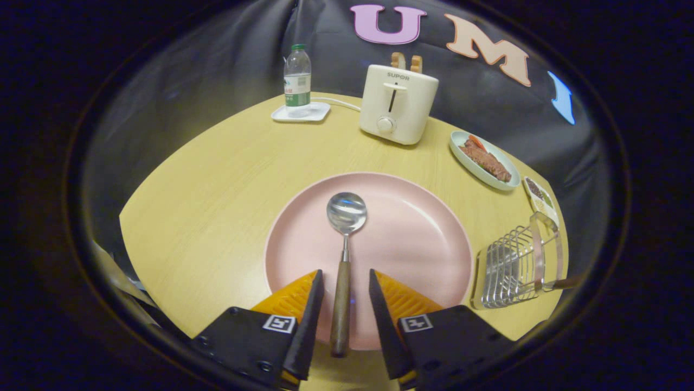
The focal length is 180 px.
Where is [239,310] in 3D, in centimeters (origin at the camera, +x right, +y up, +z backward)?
(-6.0, -6.6, -6.2)

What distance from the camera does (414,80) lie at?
0.199 meters

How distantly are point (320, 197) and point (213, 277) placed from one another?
16.9cm

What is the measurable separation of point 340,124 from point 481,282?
16.35 inches

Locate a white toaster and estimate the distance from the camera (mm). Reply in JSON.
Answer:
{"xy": [397, 103], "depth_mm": 246}

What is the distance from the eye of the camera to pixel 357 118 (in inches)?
15.42

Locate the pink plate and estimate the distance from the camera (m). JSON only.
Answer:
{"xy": [423, 239], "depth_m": 0.186}

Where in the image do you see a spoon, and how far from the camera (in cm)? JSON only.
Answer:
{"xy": [347, 213], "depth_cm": 19.2}

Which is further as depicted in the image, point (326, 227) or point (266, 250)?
point (326, 227)

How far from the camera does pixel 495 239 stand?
0.199m

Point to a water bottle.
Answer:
(298, 76)

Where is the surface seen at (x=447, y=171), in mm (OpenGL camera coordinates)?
(173, 63, -285)

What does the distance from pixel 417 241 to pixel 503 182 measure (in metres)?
0.230

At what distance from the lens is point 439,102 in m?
0.469

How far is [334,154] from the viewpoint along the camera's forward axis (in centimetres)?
28.7

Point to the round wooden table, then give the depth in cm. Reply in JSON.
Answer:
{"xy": [217, 190], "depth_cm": 21.4}

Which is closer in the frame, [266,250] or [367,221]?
[266,250]

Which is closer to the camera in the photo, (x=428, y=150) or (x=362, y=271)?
(x=362, y=271)

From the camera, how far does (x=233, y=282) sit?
0.138 m

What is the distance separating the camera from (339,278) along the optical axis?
0.436ft

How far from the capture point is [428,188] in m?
0.253

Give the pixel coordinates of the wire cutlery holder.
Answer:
(515, 266)

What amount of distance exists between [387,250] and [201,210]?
25.8cm
